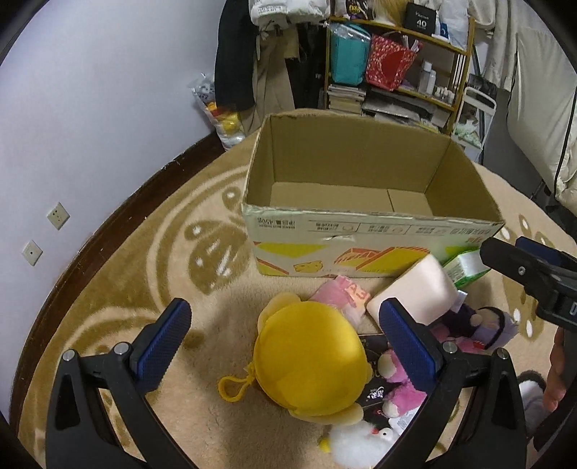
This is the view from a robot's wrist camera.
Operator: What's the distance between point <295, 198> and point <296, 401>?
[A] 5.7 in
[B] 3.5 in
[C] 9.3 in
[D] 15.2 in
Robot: C
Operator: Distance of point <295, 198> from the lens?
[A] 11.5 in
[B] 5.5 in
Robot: A
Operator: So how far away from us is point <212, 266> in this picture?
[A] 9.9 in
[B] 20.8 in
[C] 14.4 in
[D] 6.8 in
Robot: A
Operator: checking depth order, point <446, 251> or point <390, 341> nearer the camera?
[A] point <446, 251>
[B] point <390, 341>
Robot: B
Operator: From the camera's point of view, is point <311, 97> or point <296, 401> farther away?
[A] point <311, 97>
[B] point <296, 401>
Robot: A
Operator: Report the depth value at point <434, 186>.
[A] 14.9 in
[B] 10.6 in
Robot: B
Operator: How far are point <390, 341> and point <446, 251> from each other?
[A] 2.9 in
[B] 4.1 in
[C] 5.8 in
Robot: C
